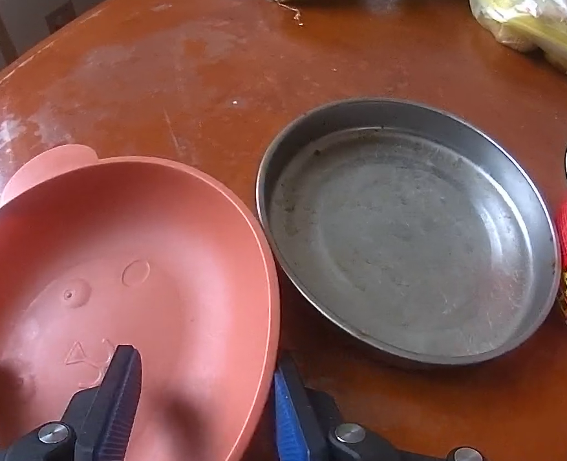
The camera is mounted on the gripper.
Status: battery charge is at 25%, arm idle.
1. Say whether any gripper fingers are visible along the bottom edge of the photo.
Yes, dark gripper fingers are visible along the bottom edge.
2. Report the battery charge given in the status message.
25%
3. distance camera point (37, 387)
I need it in cm. Reply in plain English.
Point (37, 387) sits about 11.6 cm away.
4. Depth order question: does point (290, 380) come after the steel pan at (408, 231) going away from the camera? Yes or no?
No
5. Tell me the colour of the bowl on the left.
The bowl is a pinkish red.
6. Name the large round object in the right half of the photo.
A shallow metal pan
